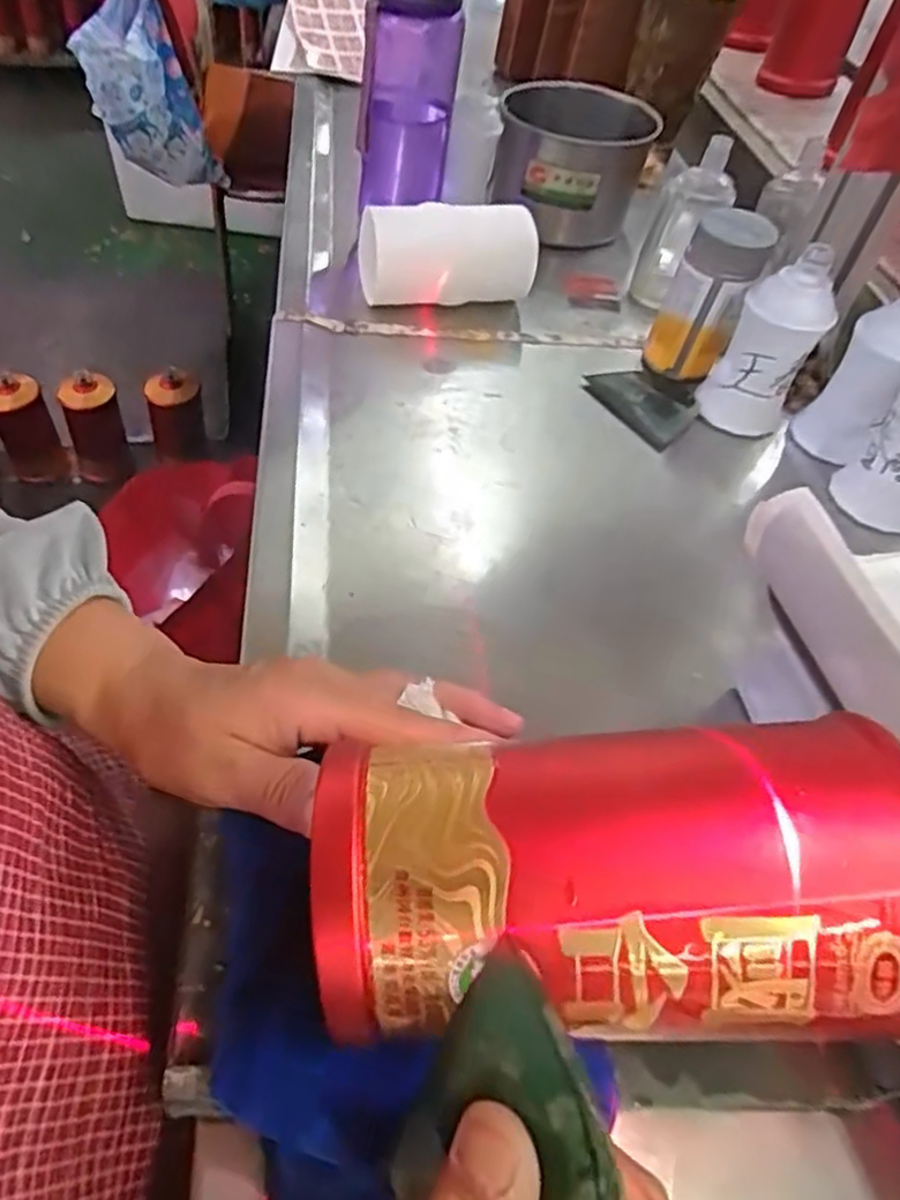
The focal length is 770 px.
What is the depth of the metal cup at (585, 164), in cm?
70.2
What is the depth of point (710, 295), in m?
0.518
